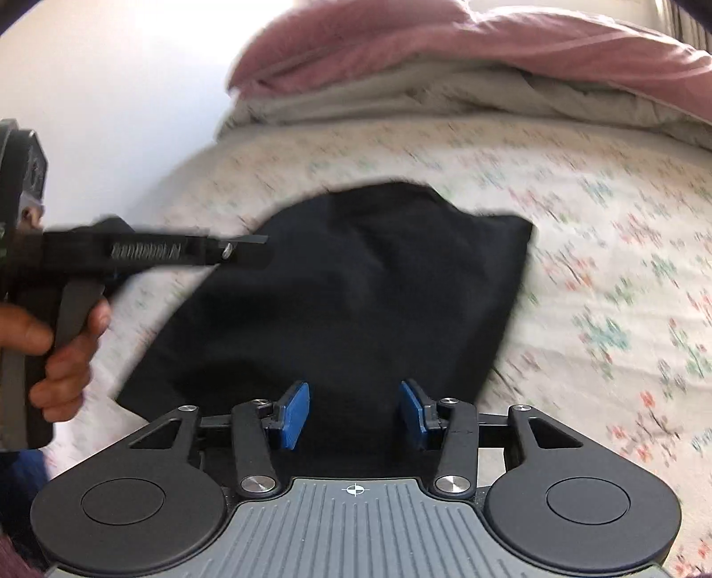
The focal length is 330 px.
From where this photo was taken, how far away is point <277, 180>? 0.461 m.
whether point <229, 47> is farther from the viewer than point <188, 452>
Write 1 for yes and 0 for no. 1
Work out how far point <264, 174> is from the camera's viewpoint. 0.497 m.
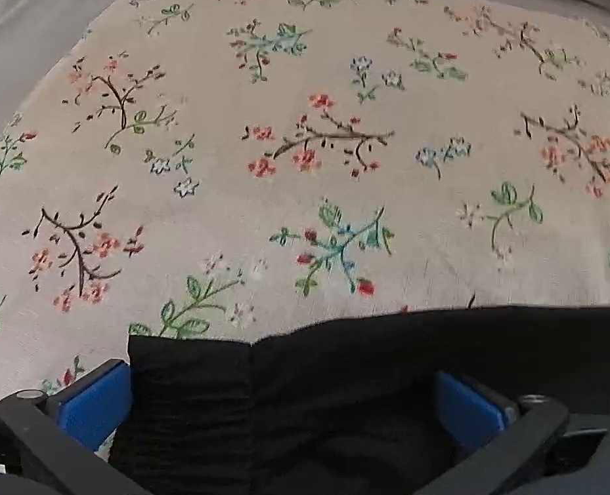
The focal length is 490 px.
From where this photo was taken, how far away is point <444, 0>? 0.254 m.
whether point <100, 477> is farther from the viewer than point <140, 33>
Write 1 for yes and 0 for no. 0
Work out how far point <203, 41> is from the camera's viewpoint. 0.238 m.
